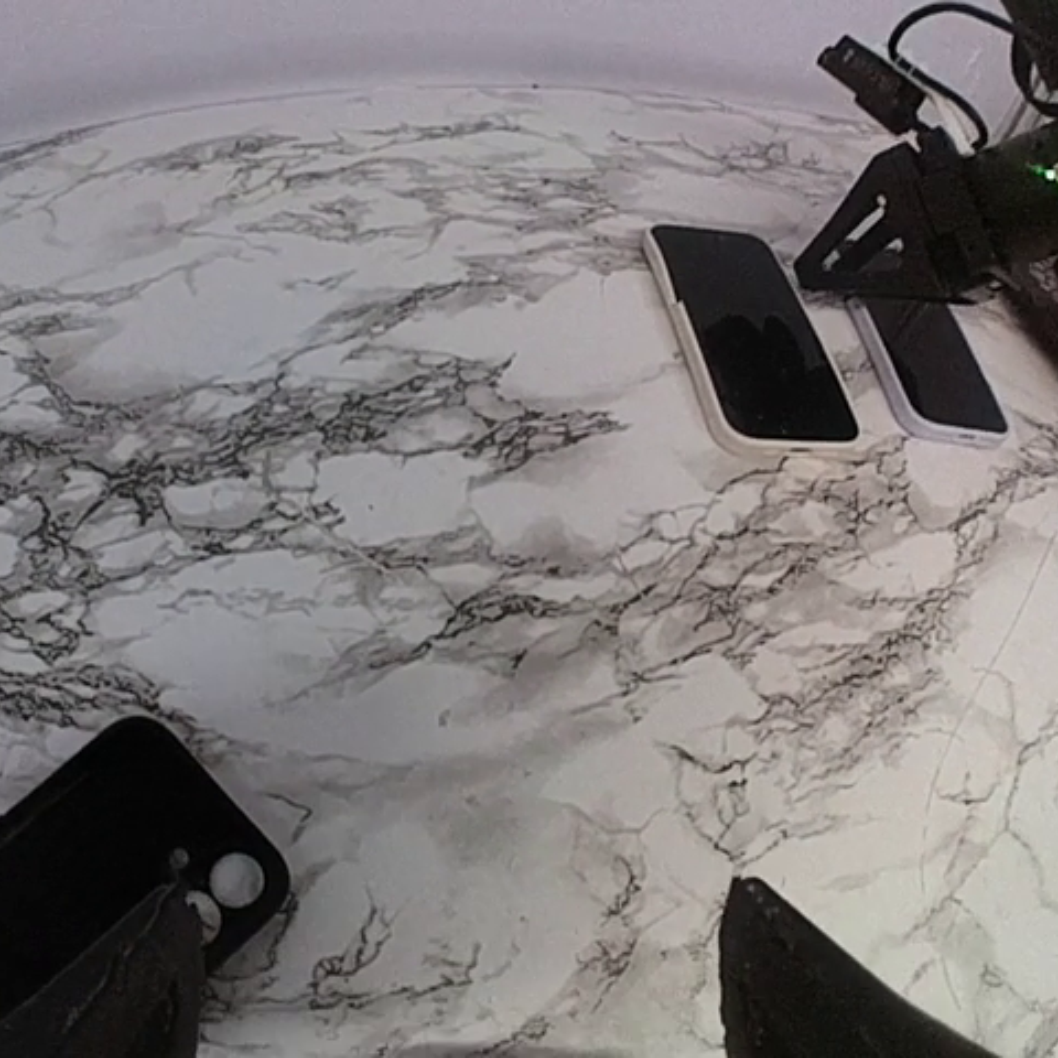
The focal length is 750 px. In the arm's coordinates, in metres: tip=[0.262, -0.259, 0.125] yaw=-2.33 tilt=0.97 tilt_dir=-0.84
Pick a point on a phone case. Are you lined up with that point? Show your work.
Phone case: at (743, 446)
Spot straight below the gripper: (420, 937)
Error right in the picture ~ 0.132 m
Error up in the picture ~ 0.179 m
Picture right, in the arm's axes = (cos(yaw), sin(yaw)) = (cos(-2.33), sin(-2.33)) = (-0.688, -0.725)
Picture up, in the arm's axes = (-sin(yaw), cos(yaw)) = (0.725, -0.688)
Move = error right * picture right + error up * picture up = 0.132 * (-0.688, -0.725) + 0.179 * (0.725, -0.688) = (0.039, -0.219) m
Target = tip + move = (0.262, -0.259) + (0.039, -0.219) = (0.301, -0.478) m
Distance to move = sqrt(0.039**2 + (-0.219)**2) = 0.222 m
Lined up (within 0.02 m)? 0.222 >= 0.02, so no
